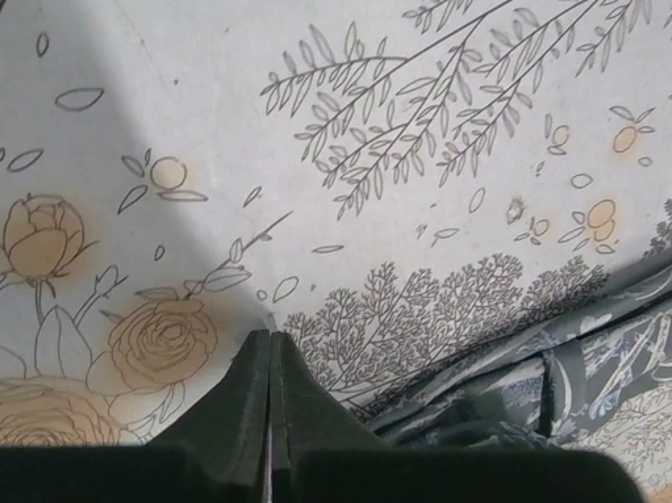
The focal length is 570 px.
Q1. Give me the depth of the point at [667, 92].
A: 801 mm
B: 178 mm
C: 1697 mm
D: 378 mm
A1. B

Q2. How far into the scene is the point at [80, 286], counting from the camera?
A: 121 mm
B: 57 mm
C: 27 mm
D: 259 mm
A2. A

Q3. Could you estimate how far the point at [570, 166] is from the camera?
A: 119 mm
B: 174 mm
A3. B

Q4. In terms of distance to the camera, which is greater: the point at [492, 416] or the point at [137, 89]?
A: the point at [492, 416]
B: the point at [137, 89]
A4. A

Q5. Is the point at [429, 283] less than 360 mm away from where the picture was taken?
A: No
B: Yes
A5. B

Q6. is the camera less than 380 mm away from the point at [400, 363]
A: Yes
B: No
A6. A

